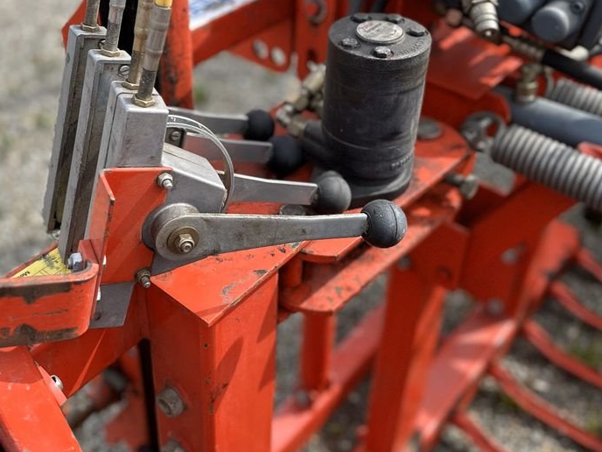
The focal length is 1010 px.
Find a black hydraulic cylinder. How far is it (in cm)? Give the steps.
Pixel: (370, 103)
Edge pixels: (358, 205), (383, 13)
Span in pixels = √((383 − 358)² + (205 − 13)²) = 194 px
Actual span ≈ 14.6 cm
Depth = focal length × actual span / span in pixels = 1010 × 14.6 / 194 = 76.0 cm
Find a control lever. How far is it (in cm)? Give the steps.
Pixel: (265, 229)
Edge pixels: (143, 235), (404, 222)
Span in pixels = √((404 − 143)² + (235 − 222)²) = 261 px
Actual span ≈ 18.4 cm
Depth = focal length × actual span / span in pixels = 1010 × 18.4 / 261 = 71.2 cm
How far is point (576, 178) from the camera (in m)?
0.868
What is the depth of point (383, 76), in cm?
72.9
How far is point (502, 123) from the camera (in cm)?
91.3
